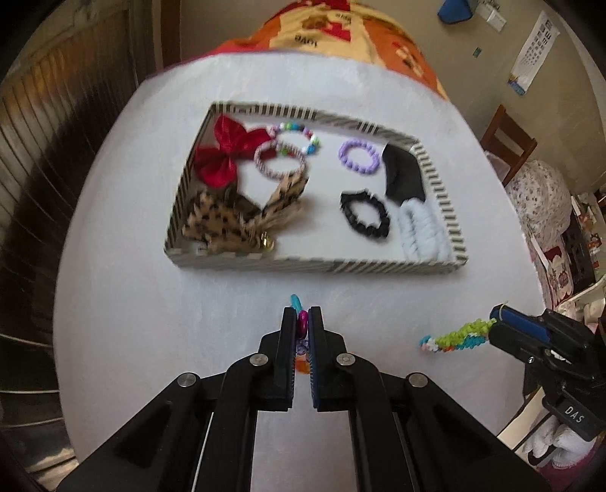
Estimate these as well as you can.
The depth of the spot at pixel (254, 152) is two hundred fifty-seven millimetres.
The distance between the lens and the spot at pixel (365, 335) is two hundred thirteen millimetres.
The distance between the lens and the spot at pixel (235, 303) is one hundred ninety-eight millimetres.
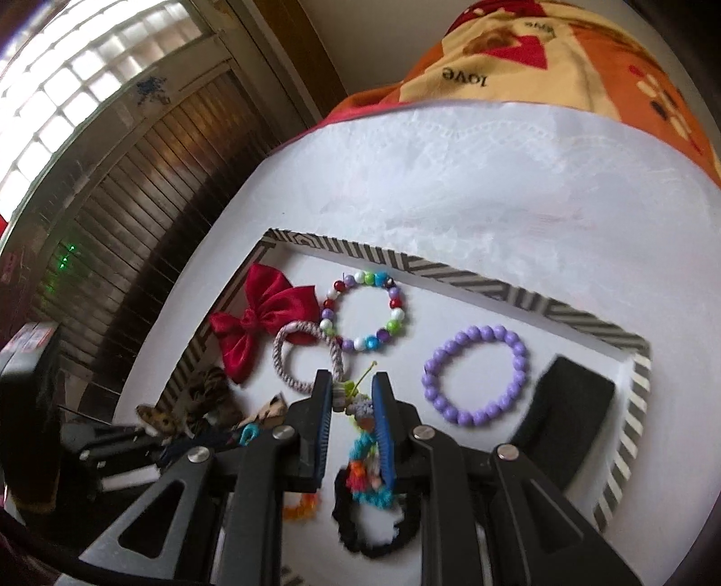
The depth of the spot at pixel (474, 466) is sixty-five millimetres.
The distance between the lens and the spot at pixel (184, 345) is two hundred seventy-nine millimetres.
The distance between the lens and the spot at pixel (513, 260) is one hundred eighty-six millimetres.
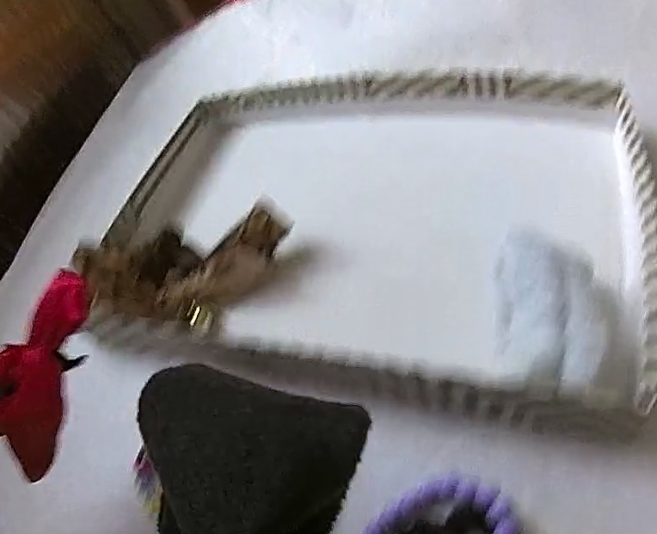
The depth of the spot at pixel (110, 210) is four hundred twenty-five millimetres.
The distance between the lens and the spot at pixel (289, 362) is two hundred forty-seven millimetres.
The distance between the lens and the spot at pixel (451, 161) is three hundred thirty-eight millimetres.
